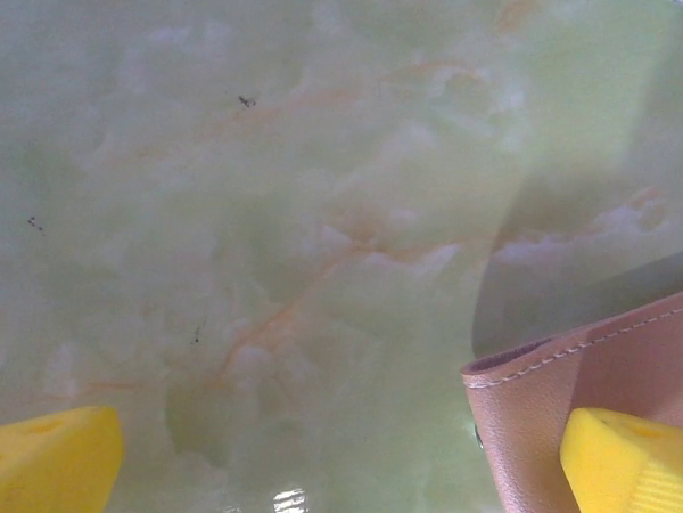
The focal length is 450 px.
- Depth to the spot at pixel (x=225, y=8), please. Measure in cm.
= 9.8
- I'd like to know the distance between the spot at pixel (x=225, y=8) and the card holder located at (x=542, y=412). Measure in cm.
= 11.1
- Work out how far the spot at pixel (x=679, y=510) is from the spot at pixel (x=422, y=402). Measure in cm.
= 4.8
- Compare the depth of the spot at pixel (x=679, y=510) and the spot at pixel (x=676, y=254). Which is farther?
= spot at pixel (x=676, y=254)
